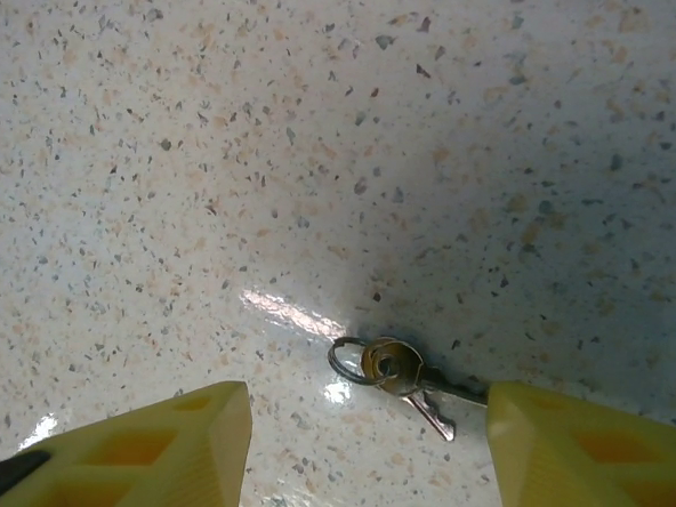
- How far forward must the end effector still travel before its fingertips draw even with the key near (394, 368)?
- 1.6cm.
